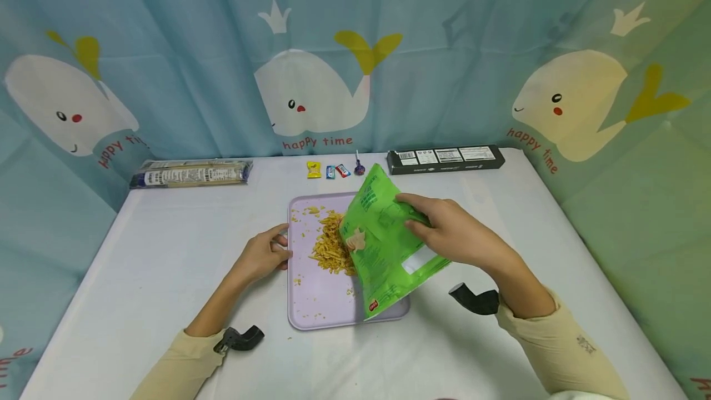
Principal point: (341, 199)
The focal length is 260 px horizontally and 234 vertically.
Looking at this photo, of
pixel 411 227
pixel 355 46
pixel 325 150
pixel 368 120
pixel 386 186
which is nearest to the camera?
pixel 411 227

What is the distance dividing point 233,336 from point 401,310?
27.7 centimetres

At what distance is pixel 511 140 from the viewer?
0.724m

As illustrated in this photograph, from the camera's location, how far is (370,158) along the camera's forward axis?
72.1 cm

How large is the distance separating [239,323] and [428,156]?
1.857ft

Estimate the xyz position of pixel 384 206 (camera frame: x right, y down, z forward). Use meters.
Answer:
(0.065, 0.012, 0.403)

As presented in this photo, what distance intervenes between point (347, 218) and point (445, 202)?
20.9cm

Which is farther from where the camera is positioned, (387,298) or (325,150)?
(325,150)

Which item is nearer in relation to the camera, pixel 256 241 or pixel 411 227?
pixel 411 227

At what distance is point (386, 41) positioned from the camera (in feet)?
1.502

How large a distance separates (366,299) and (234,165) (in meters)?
0.460

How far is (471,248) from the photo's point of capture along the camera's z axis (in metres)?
0.276

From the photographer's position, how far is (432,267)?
0.330m

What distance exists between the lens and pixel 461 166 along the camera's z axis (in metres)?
0.655

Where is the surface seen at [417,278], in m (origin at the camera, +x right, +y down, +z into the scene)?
(0.097, 0.113, 0.340)

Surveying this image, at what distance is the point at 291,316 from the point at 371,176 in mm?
309

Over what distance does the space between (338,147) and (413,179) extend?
21.4 cm

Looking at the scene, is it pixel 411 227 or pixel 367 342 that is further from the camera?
pixel 367 342

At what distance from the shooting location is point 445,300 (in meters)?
0.467

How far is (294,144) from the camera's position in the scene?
0.669 metres

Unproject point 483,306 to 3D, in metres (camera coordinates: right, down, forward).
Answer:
(0.178, 0.149, 0.331)

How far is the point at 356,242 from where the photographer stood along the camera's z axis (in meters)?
0.458

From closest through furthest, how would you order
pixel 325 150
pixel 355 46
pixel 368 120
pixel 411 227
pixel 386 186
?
pixel 411 227 → pixel 386 186 → pixel 355 46 → pixel 368 120 → pixel 325 150
